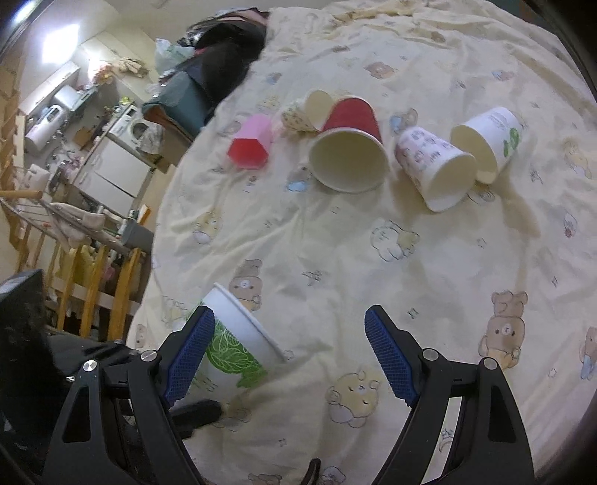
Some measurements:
camera depth of point column 427, row 294 (meters) ... 0.171
point column 334, row 432 camera range (meters) ... 0.150
camera depth of point column 242, row 194 (meters) ... 0.351
point column 243, row 68 depth (from camera) (meters) ... 0.736
